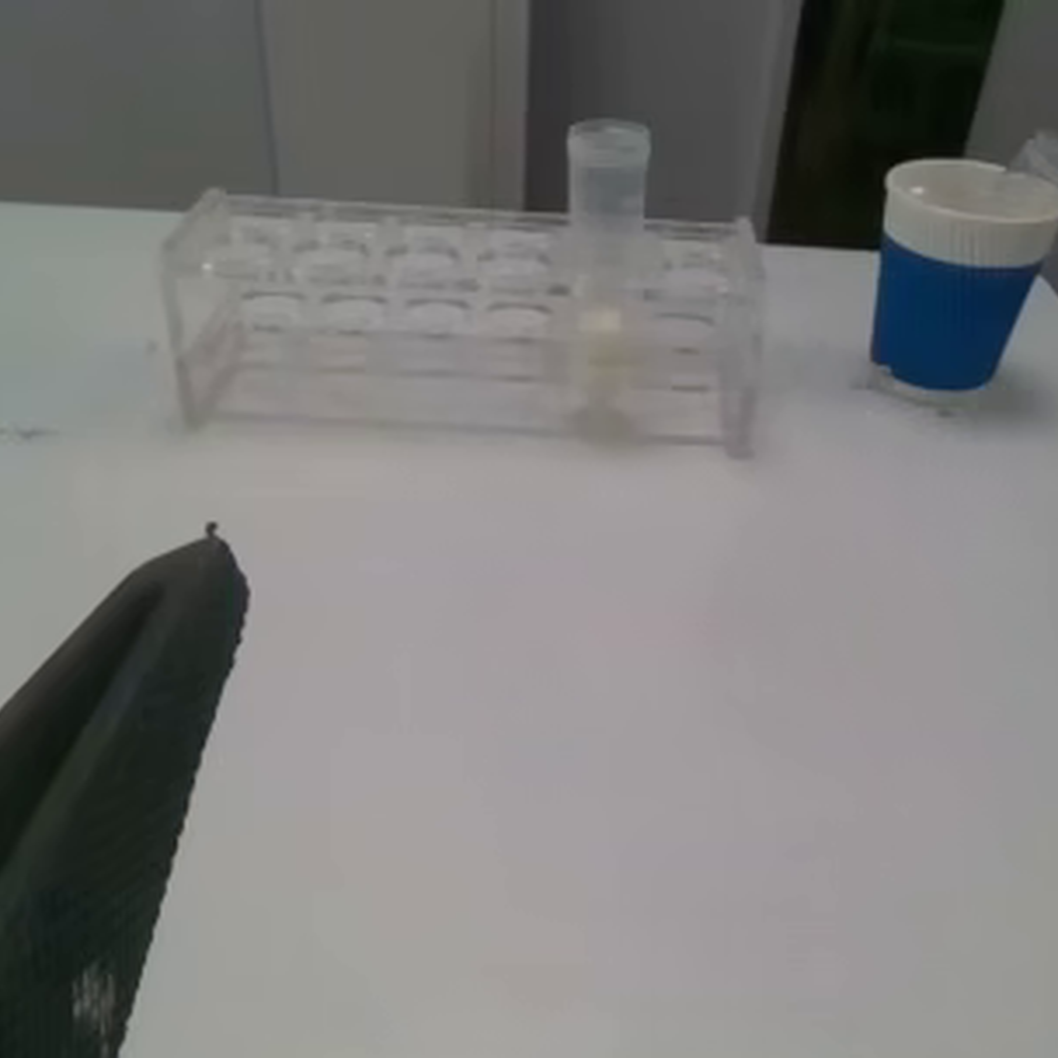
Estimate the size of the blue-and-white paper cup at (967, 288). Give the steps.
True size ≈ 10.2 cm
Endpoints: (959, 391), (979, 162)
Apparent size = √((979 − 959)² + (391 − 162)²) = 230 px
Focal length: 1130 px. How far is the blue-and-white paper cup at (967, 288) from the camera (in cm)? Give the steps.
Depth = focal length × true size ÷ apparent size = 1130 × 10.2 ÷ 230 = 50.1 cm
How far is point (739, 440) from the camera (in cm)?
47.5
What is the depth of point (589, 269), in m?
0.462
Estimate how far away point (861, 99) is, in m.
2.568
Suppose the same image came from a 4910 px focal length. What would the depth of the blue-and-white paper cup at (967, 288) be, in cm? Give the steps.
Depth = focal length × true size ÷ apparent size = 4910 × 10.2 ÷ 230 = 217.7 cm
